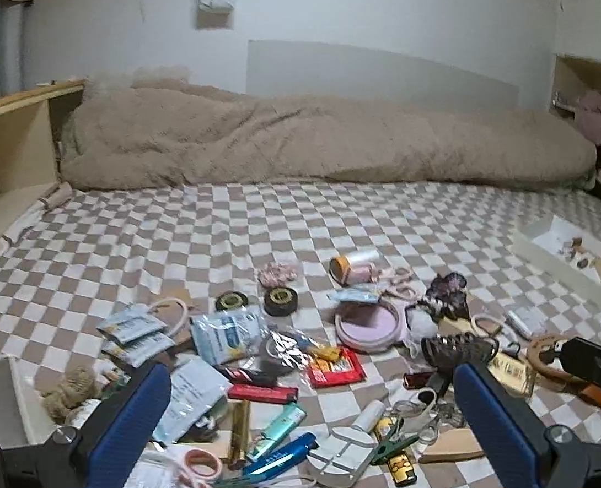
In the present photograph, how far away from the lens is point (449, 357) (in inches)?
13.21

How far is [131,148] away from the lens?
798 mm

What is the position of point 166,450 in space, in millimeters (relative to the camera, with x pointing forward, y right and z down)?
(258, -129, 192)

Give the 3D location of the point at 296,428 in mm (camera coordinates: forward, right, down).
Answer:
(312, -5, 189)

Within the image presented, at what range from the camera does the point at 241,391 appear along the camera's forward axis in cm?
34.5

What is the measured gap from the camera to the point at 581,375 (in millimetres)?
113

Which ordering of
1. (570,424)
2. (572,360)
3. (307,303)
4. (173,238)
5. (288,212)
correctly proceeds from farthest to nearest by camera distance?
(288,212)
(173,238)
(307,303)
(570,424)
(572,360)

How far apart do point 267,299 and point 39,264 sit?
1.453 ft

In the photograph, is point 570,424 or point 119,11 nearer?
point 570,424

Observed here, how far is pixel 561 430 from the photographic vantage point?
5.7cm

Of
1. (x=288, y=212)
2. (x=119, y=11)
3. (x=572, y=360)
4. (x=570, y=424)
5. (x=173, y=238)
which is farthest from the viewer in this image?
(x=119, y=11)

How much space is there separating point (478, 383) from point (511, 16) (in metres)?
1.66

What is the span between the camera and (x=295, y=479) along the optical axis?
259 millimetres

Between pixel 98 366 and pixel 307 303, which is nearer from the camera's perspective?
pixel 98 366

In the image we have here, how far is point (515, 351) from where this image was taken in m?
0.37

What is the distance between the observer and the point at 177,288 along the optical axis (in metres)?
0.50

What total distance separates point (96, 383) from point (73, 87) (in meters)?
0.96

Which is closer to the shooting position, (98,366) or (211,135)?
(98,366)

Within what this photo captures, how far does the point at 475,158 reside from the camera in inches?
36.86

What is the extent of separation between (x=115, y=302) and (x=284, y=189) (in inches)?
20.79

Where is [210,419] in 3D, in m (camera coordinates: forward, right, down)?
(0.295, -0.091, 0.172)

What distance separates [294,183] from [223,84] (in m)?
0.49

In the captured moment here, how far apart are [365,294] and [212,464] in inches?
11.44
